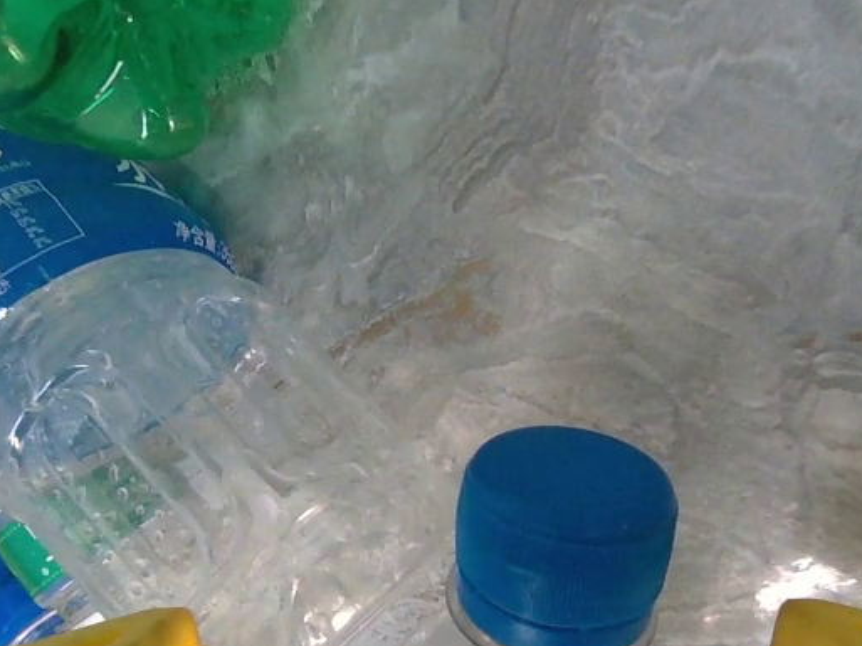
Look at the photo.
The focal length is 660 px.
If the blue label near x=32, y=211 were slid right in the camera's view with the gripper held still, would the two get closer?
Yes.
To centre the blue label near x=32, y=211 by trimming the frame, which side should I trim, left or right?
Right.
